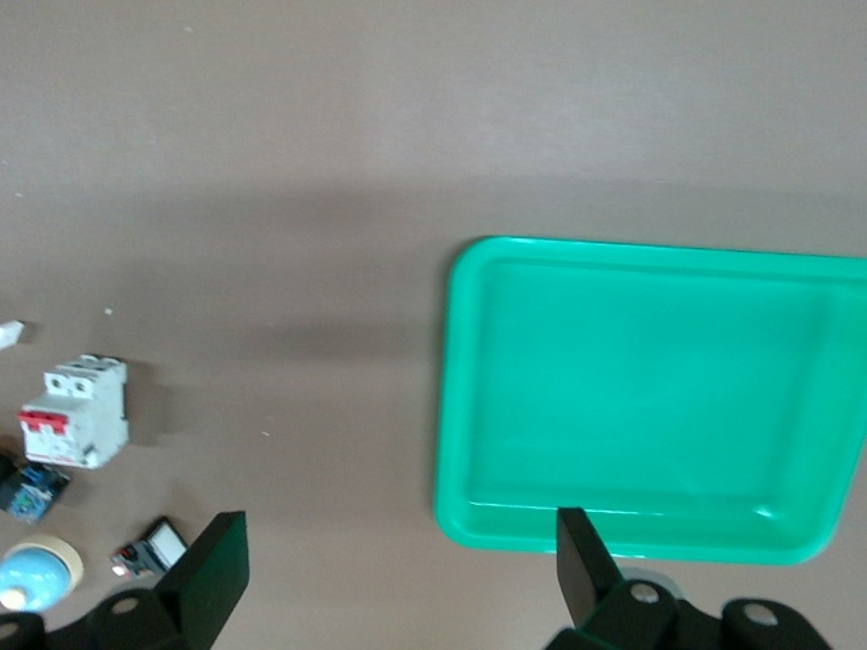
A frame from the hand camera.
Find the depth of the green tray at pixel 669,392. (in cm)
~42.6cm

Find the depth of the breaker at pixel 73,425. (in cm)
~37.4cm

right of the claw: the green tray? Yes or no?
Yes

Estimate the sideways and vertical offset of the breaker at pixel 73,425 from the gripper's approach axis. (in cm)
24.9cm to the left; 3.6cm down

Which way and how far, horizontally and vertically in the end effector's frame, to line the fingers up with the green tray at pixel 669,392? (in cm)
20.4cm to the right; 2.4cm down

